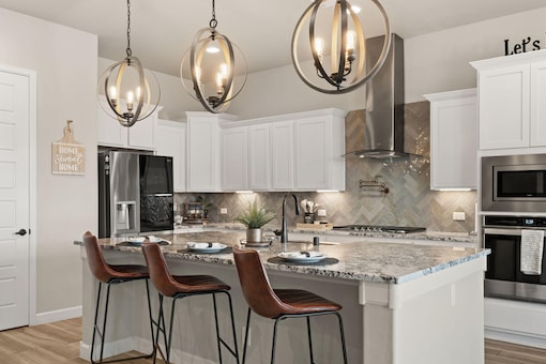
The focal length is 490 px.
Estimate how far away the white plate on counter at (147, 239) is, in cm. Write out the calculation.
Edge pixels: (124, 242), (168, 240)
Physical size ≈ 31.6 cm
Size in the image = sqrt((168 - 124)^2 + (242 - 240)^2) = 44 px
Depth = focal length * physical size / size in the image = 490 * 31.6 / 44 = 351.9 cm
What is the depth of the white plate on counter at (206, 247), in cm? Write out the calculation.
Edge pixels: (186, 247), (227, 247)
Physical size ≈ 25.4 cm
Size in the image = 227 - 186 = 41 px
Depth = focal length * physical size / size in the image = 490 * 25.4 / 41 = 303.6 cm
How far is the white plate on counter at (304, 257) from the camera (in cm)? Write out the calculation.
Edge pixels: (278, 256), (326, 256)
Physical size ≈ 24.7 cm
Size in the image = 326 - 278 = 48 px
Depth = focal length * physical size / size in the image = 490 * 24.7 / 48 = 252.1 cm
